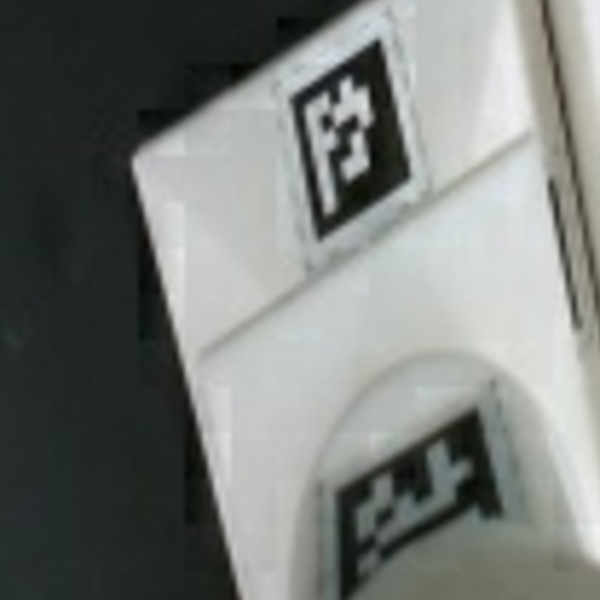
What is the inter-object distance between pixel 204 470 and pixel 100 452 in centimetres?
2.2

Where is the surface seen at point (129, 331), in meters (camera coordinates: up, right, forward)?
(-0.004, -0.036, 0.204)

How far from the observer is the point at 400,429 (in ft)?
0.396

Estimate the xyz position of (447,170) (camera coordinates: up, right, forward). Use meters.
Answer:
(0.014, 0.028, 0.175)

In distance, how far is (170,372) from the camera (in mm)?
205

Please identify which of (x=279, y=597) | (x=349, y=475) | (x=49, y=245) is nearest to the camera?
(x=349, y=475)

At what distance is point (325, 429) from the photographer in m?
0.139

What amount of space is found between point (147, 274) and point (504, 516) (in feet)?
0.387

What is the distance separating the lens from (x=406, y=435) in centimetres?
12.0

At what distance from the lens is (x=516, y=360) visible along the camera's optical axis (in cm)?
13.7

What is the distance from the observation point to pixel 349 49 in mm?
183

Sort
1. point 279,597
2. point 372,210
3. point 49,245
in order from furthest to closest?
1. point 49,245
2. point 372,210
3. point 279,597

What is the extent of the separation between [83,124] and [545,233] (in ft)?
0.343

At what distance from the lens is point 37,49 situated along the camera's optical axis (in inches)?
7.71

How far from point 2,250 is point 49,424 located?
0.023m

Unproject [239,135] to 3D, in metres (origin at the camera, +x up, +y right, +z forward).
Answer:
(0.019, -0.012, 0.185)

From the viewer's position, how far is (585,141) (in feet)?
0.561

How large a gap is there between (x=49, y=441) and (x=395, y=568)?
13.1 cm

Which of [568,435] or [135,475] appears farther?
[135,475]

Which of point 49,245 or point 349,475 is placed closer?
point 349,475

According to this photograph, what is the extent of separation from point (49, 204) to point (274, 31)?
5.1 cm

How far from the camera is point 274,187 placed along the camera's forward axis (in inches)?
7.15

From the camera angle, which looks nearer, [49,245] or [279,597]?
[279,597]
